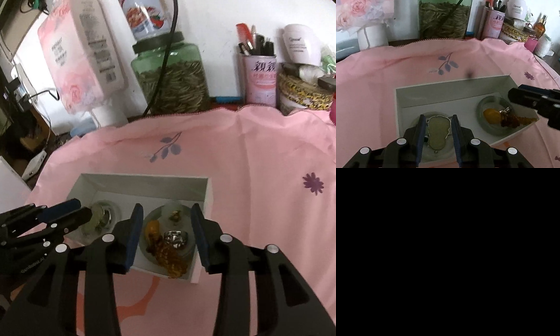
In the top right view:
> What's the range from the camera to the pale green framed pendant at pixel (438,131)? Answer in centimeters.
Approximately 14.0 centimeters.
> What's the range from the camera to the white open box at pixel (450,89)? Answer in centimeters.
Approximately 17.3 centimeters.
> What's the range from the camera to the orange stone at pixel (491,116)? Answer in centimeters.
Approximately 16.0 centimeters.
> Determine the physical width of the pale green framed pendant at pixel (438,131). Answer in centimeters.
Approximately 2.5 centimeters.
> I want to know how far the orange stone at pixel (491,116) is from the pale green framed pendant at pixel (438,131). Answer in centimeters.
Approximately 7.9 centimeters.
